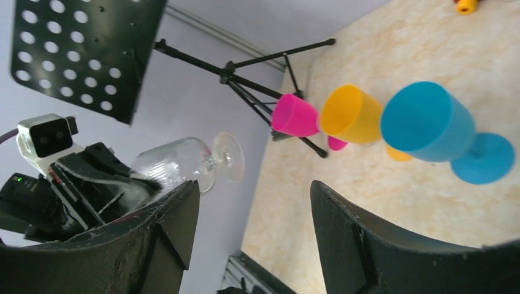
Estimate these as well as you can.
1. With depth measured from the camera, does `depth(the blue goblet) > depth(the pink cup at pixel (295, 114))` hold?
no
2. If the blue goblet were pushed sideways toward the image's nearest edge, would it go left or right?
right
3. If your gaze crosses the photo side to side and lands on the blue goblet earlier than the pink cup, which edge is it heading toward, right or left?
left
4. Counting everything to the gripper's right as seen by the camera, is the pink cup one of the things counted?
yes
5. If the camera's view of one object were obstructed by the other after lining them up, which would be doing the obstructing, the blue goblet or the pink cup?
the blue goblet
